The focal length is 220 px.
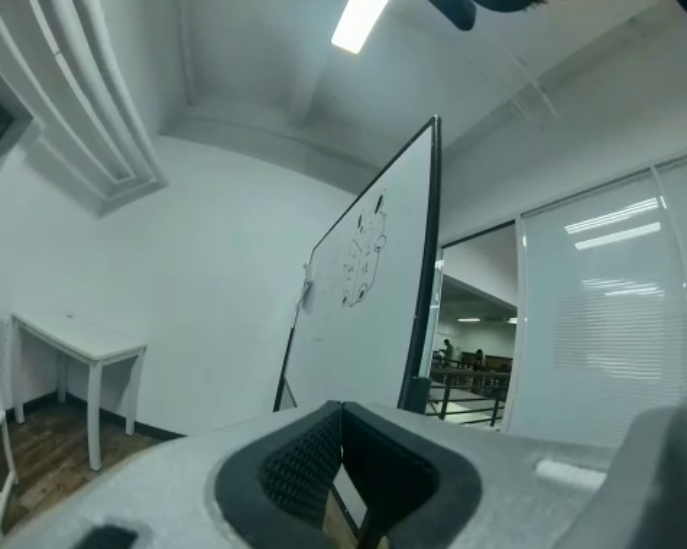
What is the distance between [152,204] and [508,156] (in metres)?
3.35

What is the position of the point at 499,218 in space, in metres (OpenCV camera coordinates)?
(1.428, -0.537, 1.759)

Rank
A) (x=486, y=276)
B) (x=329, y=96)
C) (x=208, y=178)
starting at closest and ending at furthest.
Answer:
(x=208, y=178) < (x=329, y=96) < (x=486, y=276)

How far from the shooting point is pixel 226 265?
1574 millimetres

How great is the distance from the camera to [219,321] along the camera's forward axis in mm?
1477

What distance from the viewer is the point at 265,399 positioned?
58.22 inches

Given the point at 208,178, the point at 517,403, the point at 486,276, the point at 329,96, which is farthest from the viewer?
the point at 486,276

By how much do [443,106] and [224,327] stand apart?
9.551 ft

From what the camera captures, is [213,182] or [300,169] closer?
[213,182]

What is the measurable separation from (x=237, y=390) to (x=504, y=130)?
364.1 cm

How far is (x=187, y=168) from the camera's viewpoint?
1597mm

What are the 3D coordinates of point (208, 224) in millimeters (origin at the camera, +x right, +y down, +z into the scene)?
(-1072, -418, 1583)

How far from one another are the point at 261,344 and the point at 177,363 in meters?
0.67

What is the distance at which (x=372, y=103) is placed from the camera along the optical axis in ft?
6.61

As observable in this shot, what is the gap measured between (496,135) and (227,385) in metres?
3.62

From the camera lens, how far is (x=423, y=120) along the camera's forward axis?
211.2 centimetres

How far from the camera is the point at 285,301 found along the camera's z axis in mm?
1680

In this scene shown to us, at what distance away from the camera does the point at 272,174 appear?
6.123 feet

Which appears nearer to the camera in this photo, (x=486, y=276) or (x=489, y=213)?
(x=489, y=213)

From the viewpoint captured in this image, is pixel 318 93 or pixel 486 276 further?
pixel 486 276

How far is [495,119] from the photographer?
1.86 metres

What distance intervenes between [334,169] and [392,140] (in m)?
0.92

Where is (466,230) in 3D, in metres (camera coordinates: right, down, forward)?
(1.291, -0.483, 2.136)
